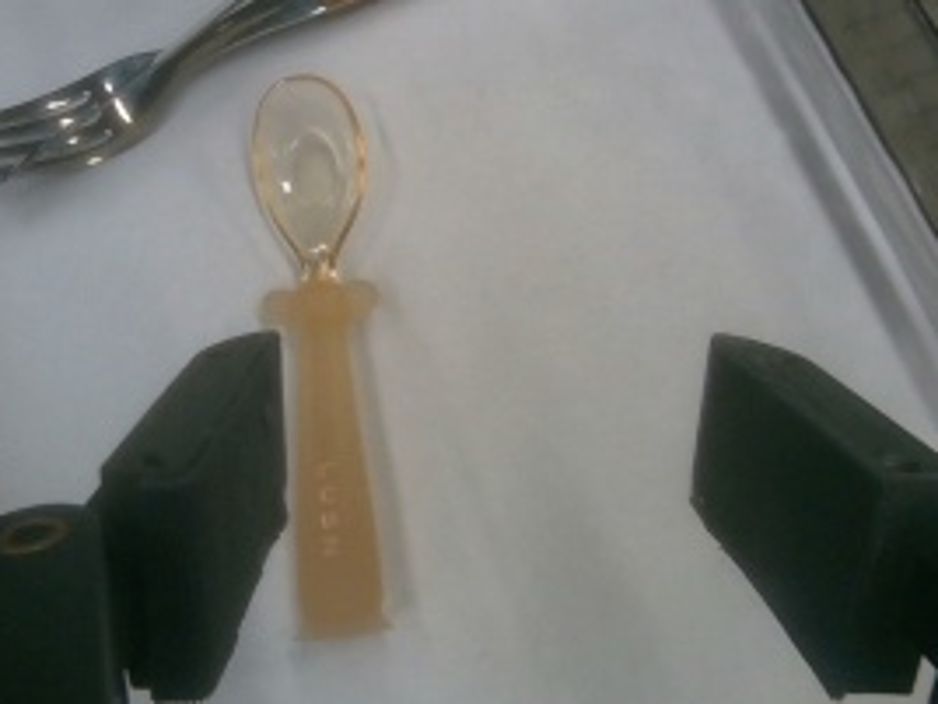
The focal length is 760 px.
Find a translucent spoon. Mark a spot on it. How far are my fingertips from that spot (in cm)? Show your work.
Where the fingertips would meet: pixel (483, 377), depth ≈ 11.2 cm
Translucent spoon: pixel (306, 155), depth ≈ 19.7 cm
Forward = object depth − fingertip depth = 19.7 − 11.2 = 8.5 cm
Right of the fingertips ≈ -3.9 cm
Down from the fingertips ≈ -5.2 cm
Straight-line distance = √(forward² + right² + down²) = √(8.5² + (-3.9)² + (-5.2)²) = 10.7 cm
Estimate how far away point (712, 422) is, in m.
0.097
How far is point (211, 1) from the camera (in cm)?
20.7
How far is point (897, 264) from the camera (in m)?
0.195
